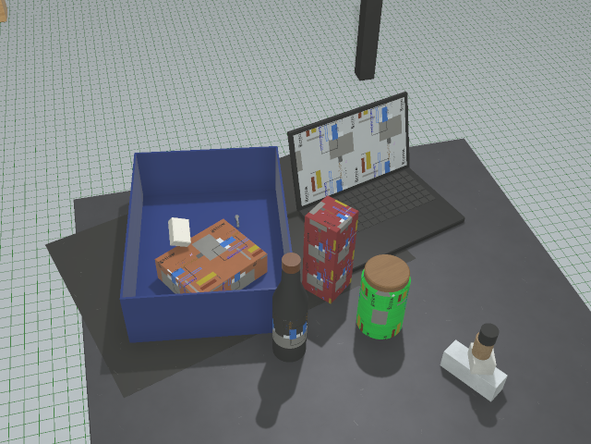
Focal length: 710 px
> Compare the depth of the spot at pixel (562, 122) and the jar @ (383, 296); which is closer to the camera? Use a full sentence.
Checking the spot at pixel (562, 122) against the jar @ (383, 296), the one with less depth is the jar @ (383, 296).
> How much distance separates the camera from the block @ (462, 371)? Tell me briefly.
The block @ (462, 371) is at a depth of 1.22 meters.
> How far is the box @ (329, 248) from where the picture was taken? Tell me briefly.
From the lens, the box @ (329, 248) is about 1.26 meters away.
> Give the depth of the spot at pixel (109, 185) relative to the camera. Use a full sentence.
From the lens, the spot at pixel (109, 185) is about 2.85 meters away.
